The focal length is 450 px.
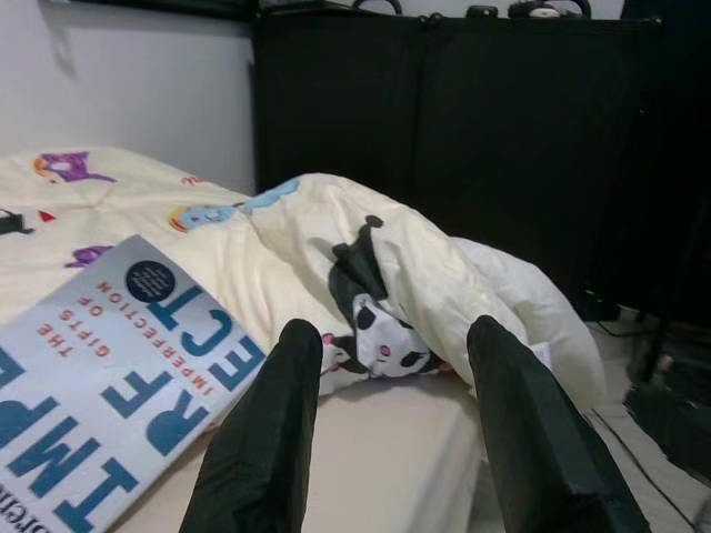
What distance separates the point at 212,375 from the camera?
13.12 inches

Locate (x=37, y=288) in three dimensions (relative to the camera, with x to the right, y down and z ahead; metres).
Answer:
(-0.302, 0.022, 0.422)

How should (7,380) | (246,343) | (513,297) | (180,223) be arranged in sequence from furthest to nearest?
(180,223), (513,297), (246,343), (7,380)

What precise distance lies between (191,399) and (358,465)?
134 mm

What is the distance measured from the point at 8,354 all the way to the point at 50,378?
2.9 centimetres

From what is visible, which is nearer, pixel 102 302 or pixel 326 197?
pixel 102 302

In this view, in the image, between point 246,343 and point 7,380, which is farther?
point 246,343

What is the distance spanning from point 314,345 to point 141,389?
0.265 m

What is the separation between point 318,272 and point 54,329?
7.62 inches

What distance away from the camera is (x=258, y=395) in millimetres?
75

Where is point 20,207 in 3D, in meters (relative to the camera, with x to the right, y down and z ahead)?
(-0.479, -0.082, 0.637)

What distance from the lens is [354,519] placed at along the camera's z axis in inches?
12.01

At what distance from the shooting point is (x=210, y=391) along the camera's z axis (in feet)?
1.077

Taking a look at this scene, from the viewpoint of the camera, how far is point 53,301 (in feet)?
1.002

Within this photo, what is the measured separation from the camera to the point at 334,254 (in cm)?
39.5

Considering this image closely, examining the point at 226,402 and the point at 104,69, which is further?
the point at 104,69

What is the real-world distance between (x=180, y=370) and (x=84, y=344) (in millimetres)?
65

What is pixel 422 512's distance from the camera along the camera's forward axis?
330mm

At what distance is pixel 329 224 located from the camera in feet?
1.356

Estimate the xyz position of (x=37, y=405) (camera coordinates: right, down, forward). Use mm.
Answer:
(-202, 89, 282)

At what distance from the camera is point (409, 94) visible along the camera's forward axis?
3.362 feet

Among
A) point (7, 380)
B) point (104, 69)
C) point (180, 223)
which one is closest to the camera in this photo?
point (7, 380)

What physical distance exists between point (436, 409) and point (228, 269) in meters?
0.229
